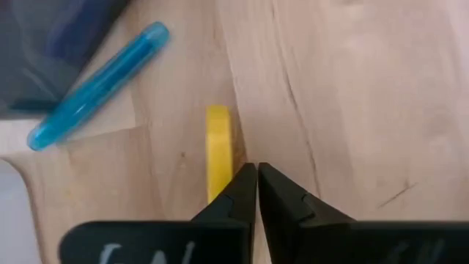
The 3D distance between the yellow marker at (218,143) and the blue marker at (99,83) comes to 6.9 cm.
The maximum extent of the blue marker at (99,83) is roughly 9.2 cm.
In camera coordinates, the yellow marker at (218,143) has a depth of 9.8 cm.
